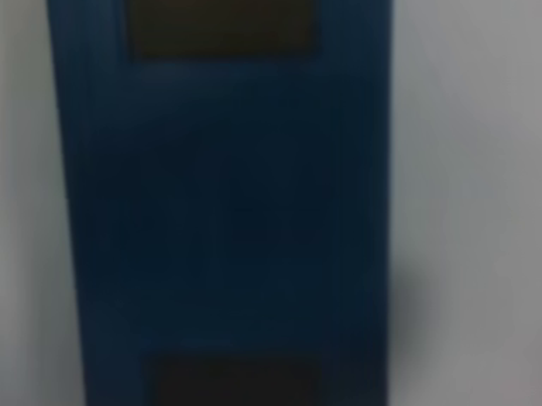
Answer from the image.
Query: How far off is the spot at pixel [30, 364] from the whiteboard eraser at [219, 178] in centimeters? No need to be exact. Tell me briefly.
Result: Around 5 cm.
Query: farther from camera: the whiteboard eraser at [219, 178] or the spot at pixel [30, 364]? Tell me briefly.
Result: I'd go with the spot at pixel [30, 364].
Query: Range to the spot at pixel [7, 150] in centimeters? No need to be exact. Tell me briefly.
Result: 15 cm.
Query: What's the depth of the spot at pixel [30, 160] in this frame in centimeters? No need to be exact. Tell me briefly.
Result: Roughly 15 cm from the viewpoint.
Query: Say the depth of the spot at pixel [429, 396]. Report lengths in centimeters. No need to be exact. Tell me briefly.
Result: The spot at pixel [429, 396] sits about 15 cm away.
